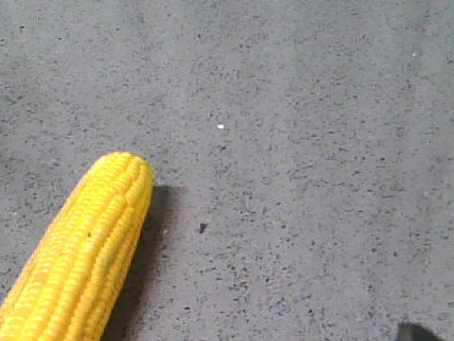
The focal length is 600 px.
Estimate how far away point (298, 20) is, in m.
0.514
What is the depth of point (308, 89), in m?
0.444
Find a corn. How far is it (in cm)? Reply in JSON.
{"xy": [48, 325], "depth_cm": 26.9}
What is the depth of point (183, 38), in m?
0.513
